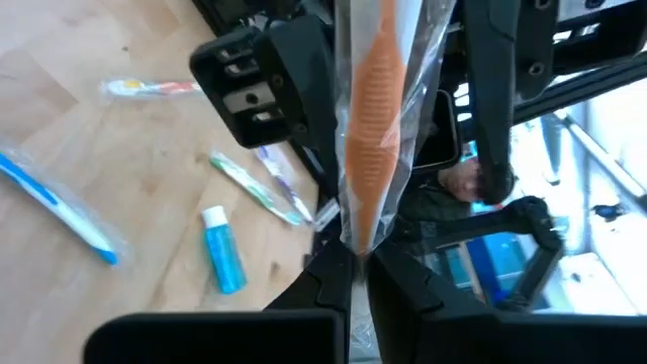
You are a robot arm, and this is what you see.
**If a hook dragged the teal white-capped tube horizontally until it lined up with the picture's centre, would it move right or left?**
right

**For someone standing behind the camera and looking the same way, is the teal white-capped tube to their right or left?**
left

